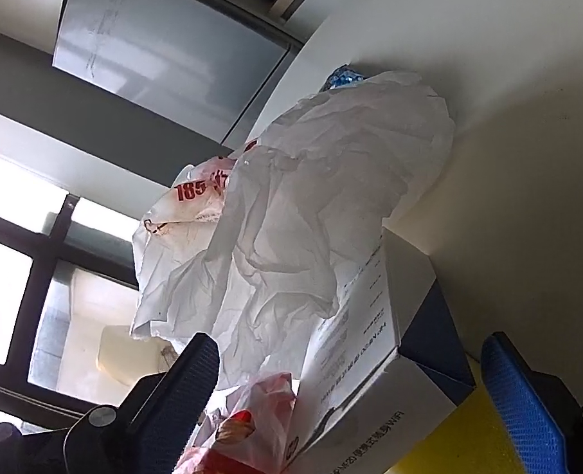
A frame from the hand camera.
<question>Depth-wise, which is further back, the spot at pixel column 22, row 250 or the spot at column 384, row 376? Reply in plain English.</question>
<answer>The spot at pixel column 22, row 250 sits farther back.</answer>
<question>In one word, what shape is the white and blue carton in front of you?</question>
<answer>Rectangular</answer>
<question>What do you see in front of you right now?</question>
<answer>I see a crumpled translucent white bag, a red and clear wrapper and a white and blue box with printed text on a pale surface, with dark gripper fingers at the bottom of the view.</answer>
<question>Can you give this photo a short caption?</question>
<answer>Crumpled packaging beside a carton</answer>
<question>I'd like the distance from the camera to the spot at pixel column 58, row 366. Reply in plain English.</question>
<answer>Close to 1.483 metres.</answer>
